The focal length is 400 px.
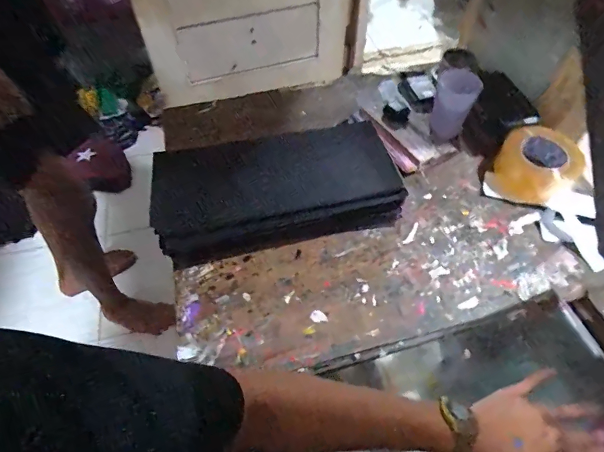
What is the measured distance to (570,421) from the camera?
17.71 inches

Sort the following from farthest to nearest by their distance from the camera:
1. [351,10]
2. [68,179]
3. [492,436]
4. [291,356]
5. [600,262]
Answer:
[351,10], [68,179], [600,262], [291,356], [492,436]

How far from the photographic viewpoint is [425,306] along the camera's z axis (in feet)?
1.827

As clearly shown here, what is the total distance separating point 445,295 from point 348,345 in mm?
160

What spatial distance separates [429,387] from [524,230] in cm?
29.9

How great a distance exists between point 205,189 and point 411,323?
13.76 inches

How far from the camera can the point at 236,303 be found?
1.845 ft

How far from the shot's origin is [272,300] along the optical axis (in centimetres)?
56.8

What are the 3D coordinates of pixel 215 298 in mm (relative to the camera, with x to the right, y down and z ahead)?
(-124, 104, 567)

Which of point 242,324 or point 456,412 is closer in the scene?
point 456,412

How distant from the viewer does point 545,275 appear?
0.581 metres

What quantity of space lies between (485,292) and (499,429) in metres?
0.197

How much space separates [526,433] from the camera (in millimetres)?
417

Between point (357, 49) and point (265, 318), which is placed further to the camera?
point (357, 49)

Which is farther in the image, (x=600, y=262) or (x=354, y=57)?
(x=354, y=57)

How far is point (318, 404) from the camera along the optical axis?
1.285 ft

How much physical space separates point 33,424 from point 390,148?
596mm

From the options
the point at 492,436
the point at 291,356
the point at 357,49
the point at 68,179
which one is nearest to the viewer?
the point at 492,436

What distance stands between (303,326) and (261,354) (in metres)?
0.067

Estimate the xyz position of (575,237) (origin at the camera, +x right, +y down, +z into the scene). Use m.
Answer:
(0.414, 0.018, 0.602)

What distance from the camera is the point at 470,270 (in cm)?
59.0

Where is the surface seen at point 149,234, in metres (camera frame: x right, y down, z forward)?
(-0.514, 0.027, 1.339)

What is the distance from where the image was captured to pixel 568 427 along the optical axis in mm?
446
